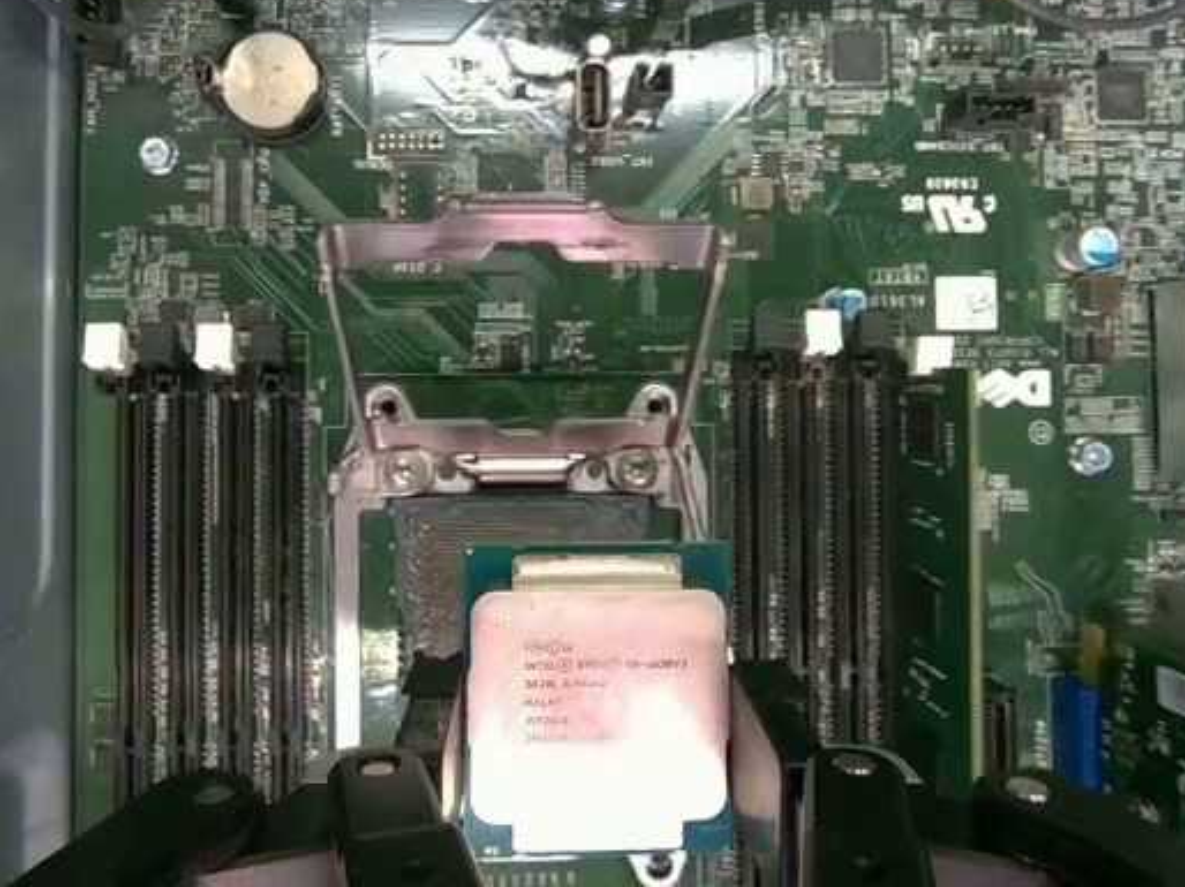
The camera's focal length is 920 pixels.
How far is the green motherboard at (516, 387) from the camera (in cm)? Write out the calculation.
True span ≈ 22.8 cm
Opposite edges: (79, 387), (1153, 387)
Apparent span = 1153 − 79 = 1074 px
Distance from the camera = focal length × true span ÷ apparent span = 920 × 22.8 ÷ 1074 = 19.5 cm
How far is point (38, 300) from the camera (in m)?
0.178
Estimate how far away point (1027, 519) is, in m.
0.195
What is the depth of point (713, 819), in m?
0.144
